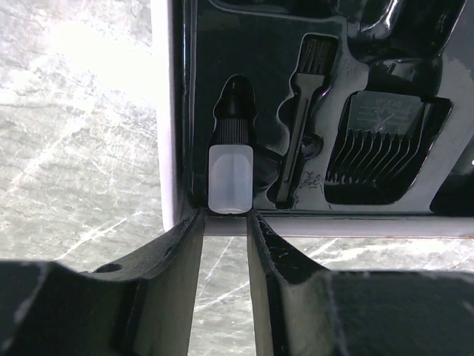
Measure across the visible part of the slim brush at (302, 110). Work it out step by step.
True size ≈ 8.5 cm
Opposite edges: (277, 202), (322, 38)
Size in the image = sqrt((322 - 277)^2 + (202 - 38)^2) = 170 px
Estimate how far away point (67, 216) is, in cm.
21.4
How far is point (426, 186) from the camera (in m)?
0.159
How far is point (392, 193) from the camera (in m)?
0.162
